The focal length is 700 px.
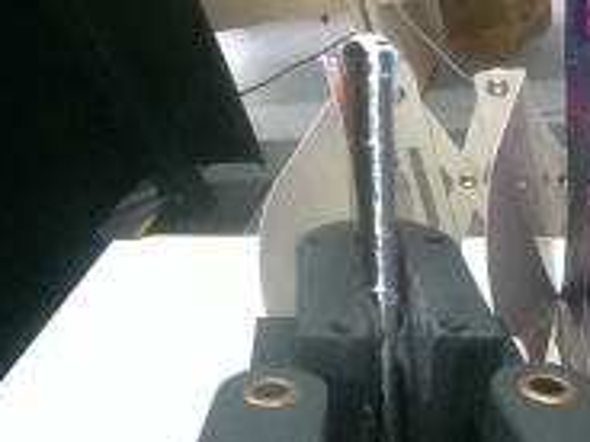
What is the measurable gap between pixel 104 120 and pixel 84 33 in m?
0.242

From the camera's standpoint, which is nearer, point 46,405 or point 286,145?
point 46,405

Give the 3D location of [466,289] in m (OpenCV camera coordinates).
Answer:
(0.022, 0.009, 0.087)

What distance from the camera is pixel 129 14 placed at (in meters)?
1.444

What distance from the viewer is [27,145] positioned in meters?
1.445

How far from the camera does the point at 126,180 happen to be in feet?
5.669

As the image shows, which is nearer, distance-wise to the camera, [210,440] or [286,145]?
[210,440]

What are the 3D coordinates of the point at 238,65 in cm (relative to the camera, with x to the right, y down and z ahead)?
(-19.5, -54.3, 245.4)

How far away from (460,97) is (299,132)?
446 millimetres

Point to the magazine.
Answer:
(367, 148)

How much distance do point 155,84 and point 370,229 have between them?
151.4 centimetres

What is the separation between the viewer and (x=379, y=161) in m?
0.091

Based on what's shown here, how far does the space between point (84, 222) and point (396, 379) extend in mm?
1596

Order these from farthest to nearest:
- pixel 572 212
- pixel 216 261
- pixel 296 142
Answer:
pixel 296 142
pixel 216 261
pixel 572 212

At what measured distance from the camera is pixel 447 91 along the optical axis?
1875mm

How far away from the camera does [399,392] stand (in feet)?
0.291

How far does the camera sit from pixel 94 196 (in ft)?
5.364

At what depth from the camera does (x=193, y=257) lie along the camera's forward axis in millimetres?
555
